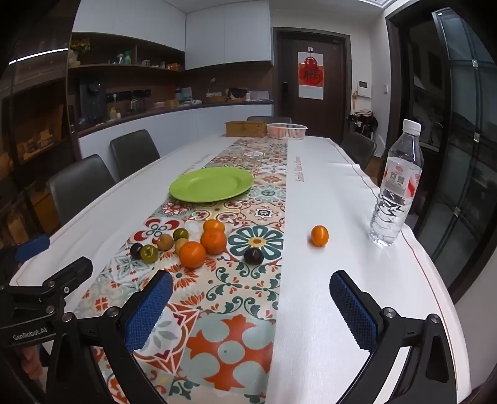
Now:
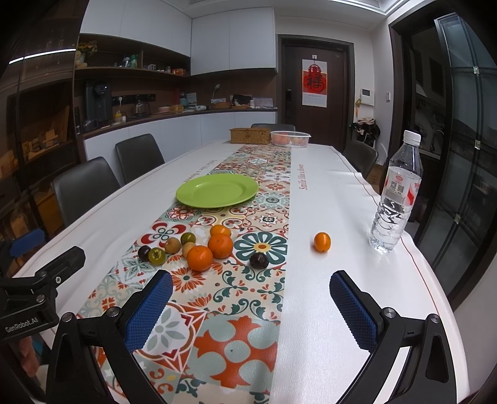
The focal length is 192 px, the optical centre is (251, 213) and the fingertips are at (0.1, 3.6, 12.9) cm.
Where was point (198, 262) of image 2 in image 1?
[190, 259]
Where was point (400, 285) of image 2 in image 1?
[401, 279]
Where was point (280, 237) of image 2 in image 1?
[276, 231]
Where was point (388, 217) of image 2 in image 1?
[388, 209]
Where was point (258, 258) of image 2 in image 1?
[253, 253]
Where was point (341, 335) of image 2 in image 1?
[340, 335]
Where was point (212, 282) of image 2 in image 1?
[205, 280]
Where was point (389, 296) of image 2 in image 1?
[390, 292]
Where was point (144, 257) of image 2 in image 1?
[136, 254]
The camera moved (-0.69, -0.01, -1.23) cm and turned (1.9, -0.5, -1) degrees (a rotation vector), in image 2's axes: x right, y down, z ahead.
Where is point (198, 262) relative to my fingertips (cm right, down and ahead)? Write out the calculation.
Match in image 1: (190, 259)
Lens distortion: small
With the camera's turn undone = (190, 259) rotated by (-1.9, 0.5, 1) degrees = (190, 265)
Disparity in x = 190 - 198 = -8 px, too small to triangulate
Estimated depth ≈ 25.7 cm
Right of the camera ≈ -7.5 cm
Down from the camera ≈ 6.9 cm
Offset = (right, down, depth) - fingertips = (-7.5, 6.9, 25.7) - (0.1, 3.6, 12.9) = (-7.6, 3.3, 12.8) cm
Between the fingers? no
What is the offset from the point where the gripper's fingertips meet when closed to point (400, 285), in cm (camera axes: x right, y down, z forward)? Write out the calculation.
Match in image 1: (401, 279)
Lens distortion: too large to triangulate
Estimated depth ≈ 22.2 cm
Right of the camera ≈ 23.9 cm
Down from the camera ≈ 11.5 cm
Offset = (right, down, depth) - fingertips = (23.9, 11.5, 22.2) - (0.1, 3.6, 12.9) = (23.8, 7.9, 9.3) cm
Between the fingers? no
